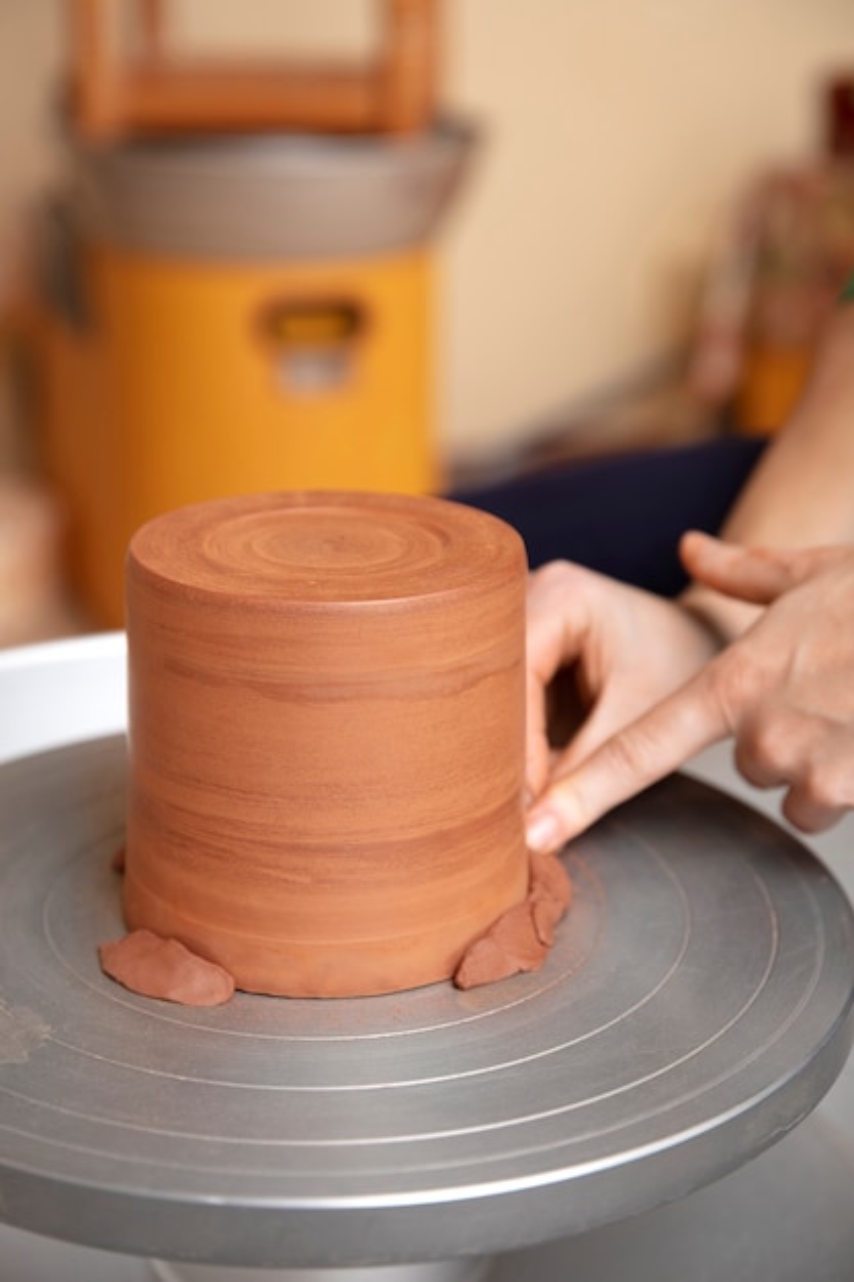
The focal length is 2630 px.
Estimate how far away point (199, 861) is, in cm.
90.1
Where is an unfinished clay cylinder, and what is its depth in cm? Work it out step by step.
Pixel: (326, 738)
Edges: (322, 996), (330, 492)
Size in the image = √((330 - 322)² + (996 - 492)²) = 504 px
Actual size ≈ 17.1 cm
Depth = focal length · actual size / size in the image = 2630 · 17.1 / 504 = 89.2 cm
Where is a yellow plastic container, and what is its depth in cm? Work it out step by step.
Pixel: (240, 328)
Edges: (68, 504), (445, 127)
Size in the image = √((445 - 68)² + (504 - 127)²) = 533 px
Actual size ≈ 42.0 cm
Depth = focal length · actual size / size in the image = 2630 · 42.0 / 533 = 207.2 cm
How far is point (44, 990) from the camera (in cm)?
90.5
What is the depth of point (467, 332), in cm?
280.2
